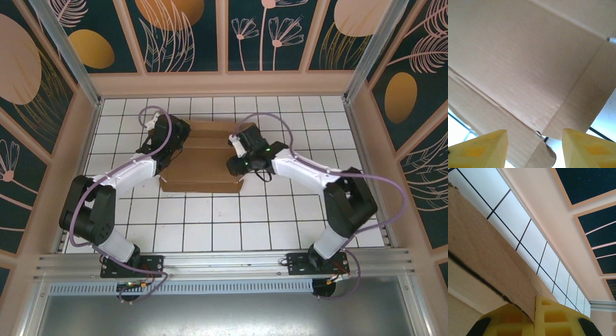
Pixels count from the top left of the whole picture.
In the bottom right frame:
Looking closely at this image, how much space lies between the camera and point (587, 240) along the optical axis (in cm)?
46.9

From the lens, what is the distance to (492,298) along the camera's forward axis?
0.253 metres

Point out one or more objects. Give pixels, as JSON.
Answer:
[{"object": "paper box", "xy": [465, 245]}]

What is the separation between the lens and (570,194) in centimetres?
36.8

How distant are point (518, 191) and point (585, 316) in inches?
15.17

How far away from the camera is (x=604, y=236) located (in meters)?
0.436

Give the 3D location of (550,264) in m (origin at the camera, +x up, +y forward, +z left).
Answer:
(-0.041, 0.461, -0.060)

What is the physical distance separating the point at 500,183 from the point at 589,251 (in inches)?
14.64

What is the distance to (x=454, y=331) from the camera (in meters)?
0.200

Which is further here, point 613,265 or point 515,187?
point 613,265

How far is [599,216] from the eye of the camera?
39.3 cm

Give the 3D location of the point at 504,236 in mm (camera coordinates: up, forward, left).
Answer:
(35, 315, 63)

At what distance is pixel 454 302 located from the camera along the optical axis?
0.665ft

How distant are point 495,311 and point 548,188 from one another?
0.367 metres

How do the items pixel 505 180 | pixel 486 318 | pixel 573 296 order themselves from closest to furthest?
pixel 486 318 → pixel 505 180 → pixel 573 296

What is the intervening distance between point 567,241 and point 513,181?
0.263 metres

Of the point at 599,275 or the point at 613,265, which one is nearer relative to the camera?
the point at 613,265

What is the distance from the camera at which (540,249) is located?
429 mm
